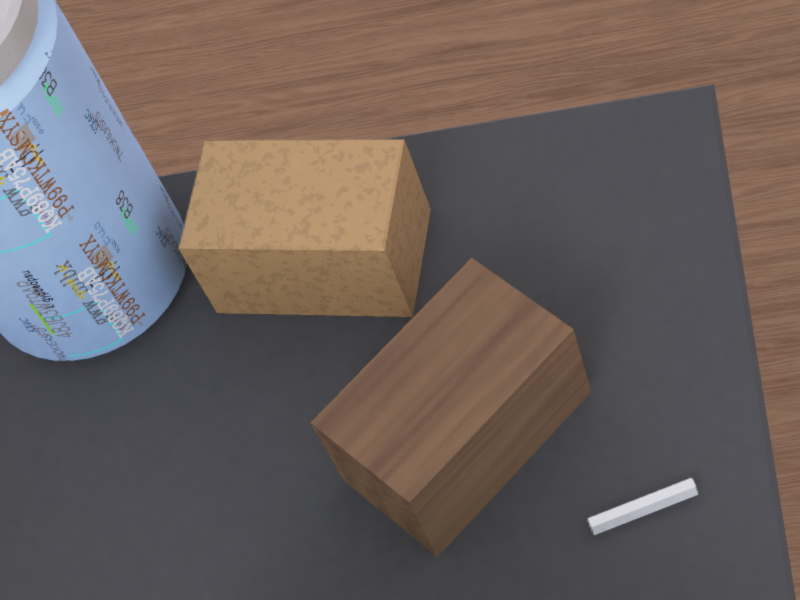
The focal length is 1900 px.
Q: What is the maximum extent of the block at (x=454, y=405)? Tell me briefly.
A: Probably 8.1 cm.
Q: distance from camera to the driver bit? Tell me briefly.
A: Maybe 56.9 cm.
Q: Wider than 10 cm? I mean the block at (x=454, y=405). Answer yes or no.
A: No.
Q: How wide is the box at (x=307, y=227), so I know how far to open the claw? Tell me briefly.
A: 8.2 cm or so.
